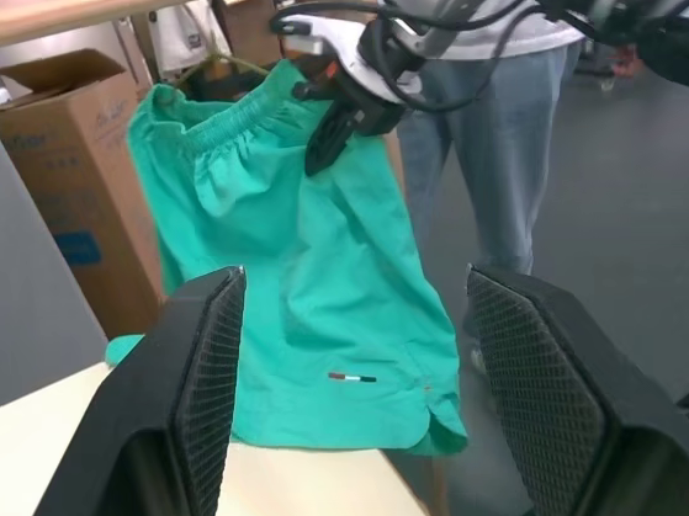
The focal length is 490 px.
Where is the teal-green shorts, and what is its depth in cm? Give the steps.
Location: (295, 287)
Edge pixels: (231, 103), (363, 449)
Apparent span = √((363 - 231)² + (449 - 103)²) = 370 px
Real span ≈ 29.6 cm
Distance from the camera = focal length × real span / apparent span = 490 × 29.6 / 370 = 39.2 cm
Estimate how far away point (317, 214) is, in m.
0.417
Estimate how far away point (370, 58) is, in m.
0.340
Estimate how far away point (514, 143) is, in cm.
87.6
